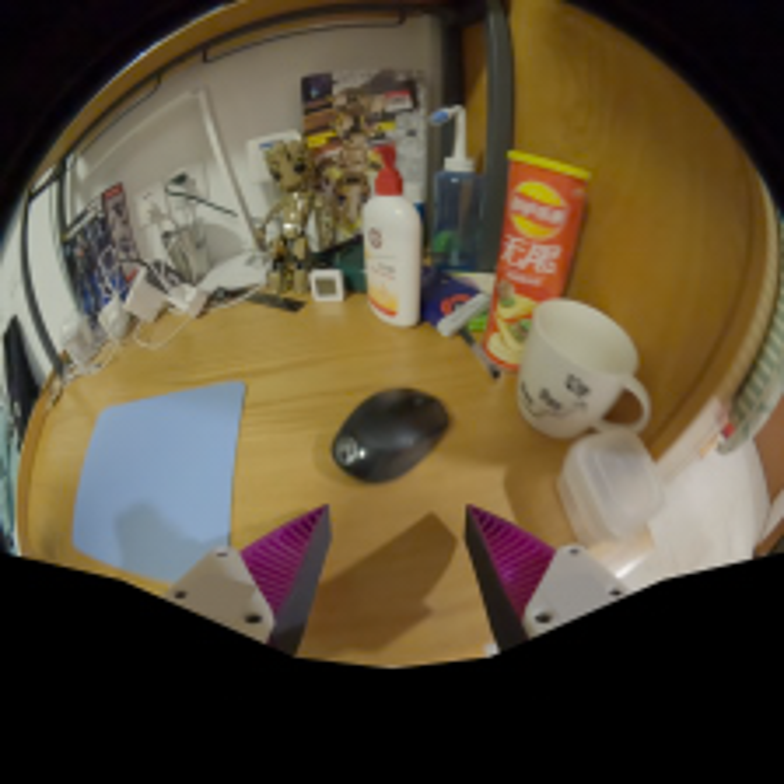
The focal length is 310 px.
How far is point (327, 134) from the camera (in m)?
0.333
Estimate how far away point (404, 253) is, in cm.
27.7
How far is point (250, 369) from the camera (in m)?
0.315
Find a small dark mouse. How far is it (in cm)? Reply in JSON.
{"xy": [386, 435], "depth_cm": 21.6}
